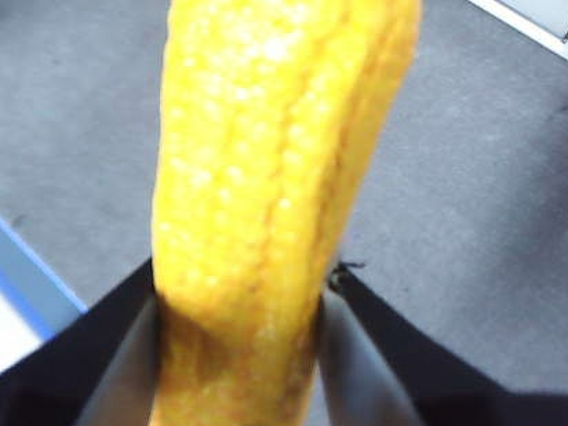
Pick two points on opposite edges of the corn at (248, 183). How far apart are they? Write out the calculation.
Real size ~ 3.3 cm
Edge pixels: (157, 174), (356, 195)
Apparent size = sqrt((356 - 157)**2 + (195 - 174)**2) = 200 px
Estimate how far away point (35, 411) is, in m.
0.06
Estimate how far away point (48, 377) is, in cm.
8.2
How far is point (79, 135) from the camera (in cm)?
39.1
